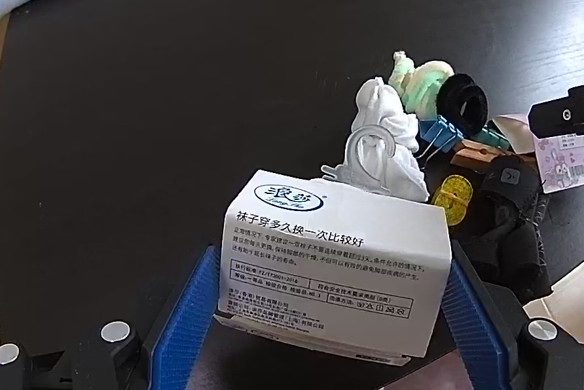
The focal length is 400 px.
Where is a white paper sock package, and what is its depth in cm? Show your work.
Location: (325, 264)
Edges: (222, 240), (442, 293)
Apparent span = √((442 − 222)² + (293 − 240)²) = 226 px
True span ≈ 6.4 cm
Distance = focal length × true span / apparent span = 400 × 6.4 / 226 = 11.3 cm
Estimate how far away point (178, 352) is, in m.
0.082
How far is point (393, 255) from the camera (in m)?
0.105
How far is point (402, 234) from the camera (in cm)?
11.2
